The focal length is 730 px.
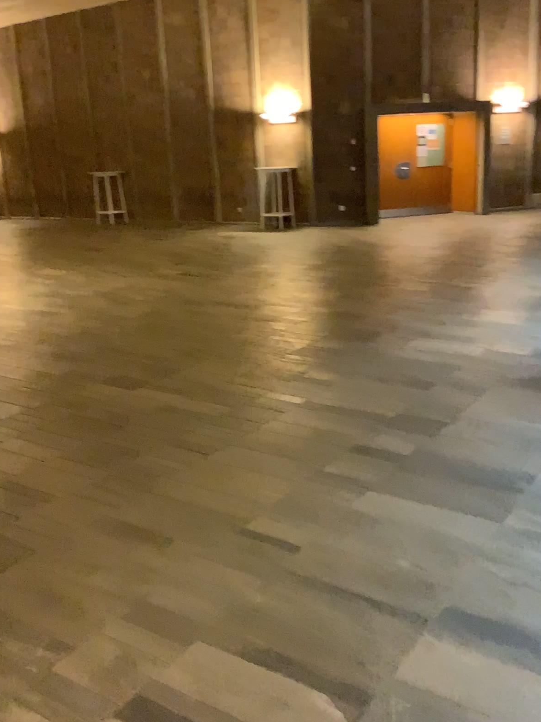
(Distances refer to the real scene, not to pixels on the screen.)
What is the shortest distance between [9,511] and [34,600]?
0.77m

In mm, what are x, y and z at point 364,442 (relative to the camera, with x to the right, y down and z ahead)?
(493, 423, 3827)

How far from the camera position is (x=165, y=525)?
309 cm

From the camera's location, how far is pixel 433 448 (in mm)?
3697

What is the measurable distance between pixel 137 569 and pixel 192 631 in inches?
17.4

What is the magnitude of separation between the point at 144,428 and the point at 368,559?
5.93 feet

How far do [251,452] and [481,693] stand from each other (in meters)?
1.91

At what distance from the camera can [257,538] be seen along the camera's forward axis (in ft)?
9.67

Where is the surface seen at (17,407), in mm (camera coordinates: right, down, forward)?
(-1568, 288, 4580)

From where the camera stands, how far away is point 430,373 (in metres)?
4.84

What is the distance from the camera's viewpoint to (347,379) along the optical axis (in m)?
4.79

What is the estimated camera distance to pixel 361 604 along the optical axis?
2.50 metres

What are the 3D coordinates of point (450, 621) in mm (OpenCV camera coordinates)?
(582, 838, 2378)

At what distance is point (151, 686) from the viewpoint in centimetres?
218

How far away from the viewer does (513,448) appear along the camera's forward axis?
144 inches

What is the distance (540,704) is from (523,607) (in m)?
0.45

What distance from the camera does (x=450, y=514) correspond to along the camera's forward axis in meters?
3.05
